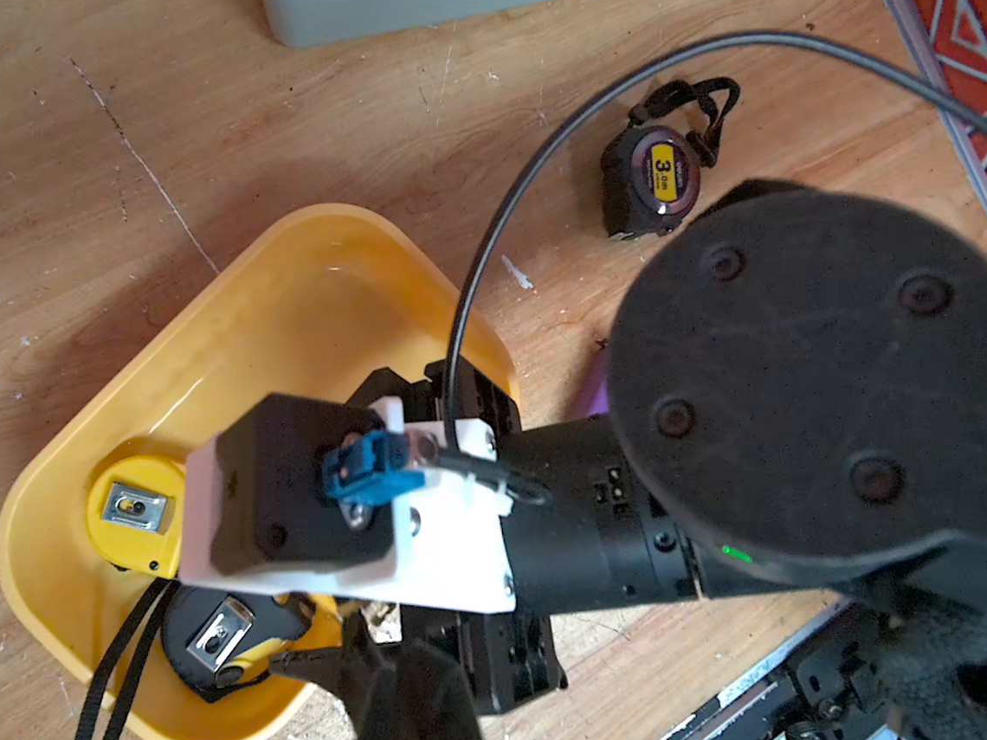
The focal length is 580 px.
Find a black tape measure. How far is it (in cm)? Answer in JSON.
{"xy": [655, 160], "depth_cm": 36.9}
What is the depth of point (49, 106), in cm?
33.8
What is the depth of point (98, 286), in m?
0.336
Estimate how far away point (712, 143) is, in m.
0.413
